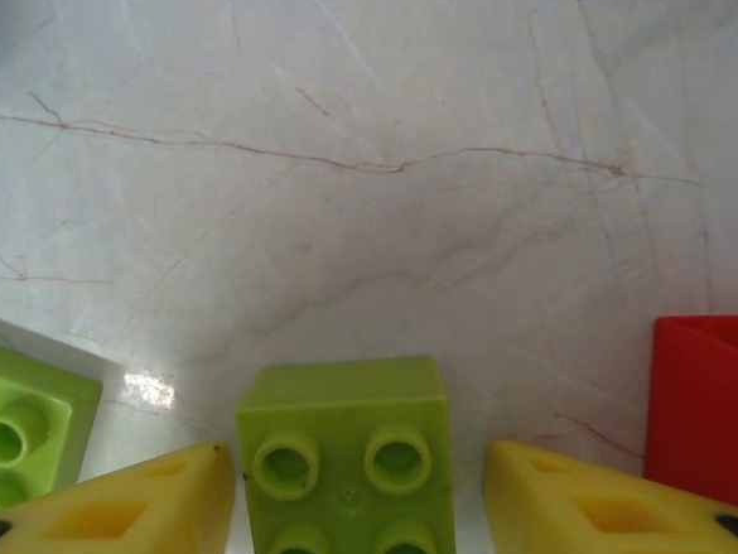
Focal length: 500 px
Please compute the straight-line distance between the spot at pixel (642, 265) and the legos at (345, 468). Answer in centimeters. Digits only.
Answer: 6.1
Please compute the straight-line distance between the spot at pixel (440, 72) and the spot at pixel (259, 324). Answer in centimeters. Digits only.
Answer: 5.4
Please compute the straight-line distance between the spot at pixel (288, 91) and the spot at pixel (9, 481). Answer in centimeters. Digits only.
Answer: 8.4
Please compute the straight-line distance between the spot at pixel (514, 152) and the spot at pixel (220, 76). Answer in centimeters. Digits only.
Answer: 5.1
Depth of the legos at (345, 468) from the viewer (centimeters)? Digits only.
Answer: 7.5
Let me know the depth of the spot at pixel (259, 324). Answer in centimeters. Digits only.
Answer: 9.0
